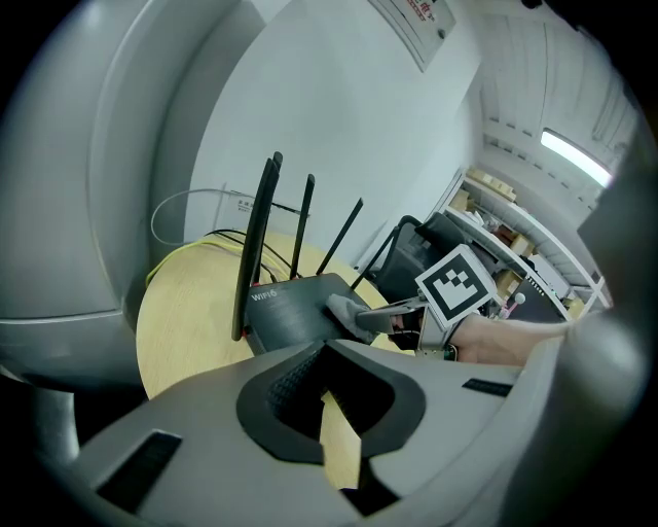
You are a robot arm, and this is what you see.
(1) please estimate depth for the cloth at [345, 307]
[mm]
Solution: 264 mm
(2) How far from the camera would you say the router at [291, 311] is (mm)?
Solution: 224 mm
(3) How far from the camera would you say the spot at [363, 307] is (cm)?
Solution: 26.3 cm
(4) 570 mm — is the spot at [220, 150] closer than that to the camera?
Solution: yes
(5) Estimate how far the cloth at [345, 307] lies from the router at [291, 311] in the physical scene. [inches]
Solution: 3.7 in
